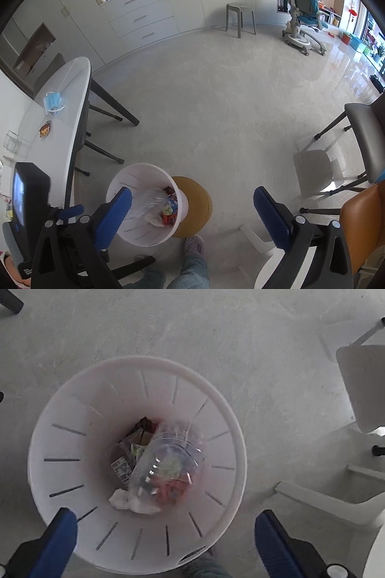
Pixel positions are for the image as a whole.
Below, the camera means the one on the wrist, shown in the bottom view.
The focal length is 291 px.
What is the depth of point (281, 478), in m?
0.838
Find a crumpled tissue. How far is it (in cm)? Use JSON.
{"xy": [131, 502], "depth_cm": 48.1}
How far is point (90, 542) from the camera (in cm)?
34.5
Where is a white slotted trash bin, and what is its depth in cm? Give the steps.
Position in the image: (58, 439)
Edges: (62, 385), (215, 543)
Apparent size = √((215 − 62)² + (543 − 385)²) = 220 px
True size ≈ 25.3 cm
Depth = focal length × true size ÷ apparent size = 291 × 25.3 ÷ 220 = 33.5 cm
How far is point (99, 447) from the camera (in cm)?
48.6
